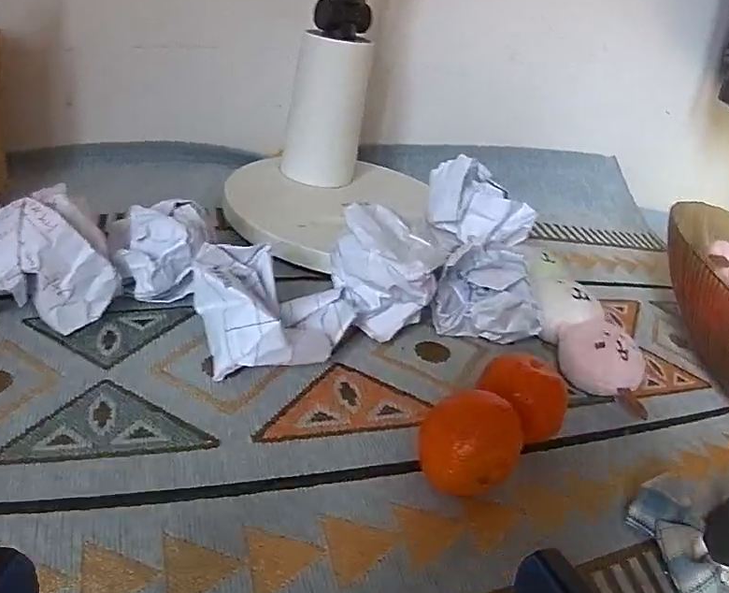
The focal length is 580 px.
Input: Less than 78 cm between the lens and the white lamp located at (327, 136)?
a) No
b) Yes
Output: b
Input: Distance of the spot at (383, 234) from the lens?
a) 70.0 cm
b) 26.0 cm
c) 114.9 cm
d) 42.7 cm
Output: b
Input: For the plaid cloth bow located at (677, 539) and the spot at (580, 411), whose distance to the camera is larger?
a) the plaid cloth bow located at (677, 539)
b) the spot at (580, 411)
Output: b
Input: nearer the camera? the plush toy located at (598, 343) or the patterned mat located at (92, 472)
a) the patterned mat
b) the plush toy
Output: a
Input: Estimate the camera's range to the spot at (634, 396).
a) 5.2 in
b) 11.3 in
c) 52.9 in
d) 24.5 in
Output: b
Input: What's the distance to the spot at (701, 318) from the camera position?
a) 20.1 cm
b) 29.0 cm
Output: b
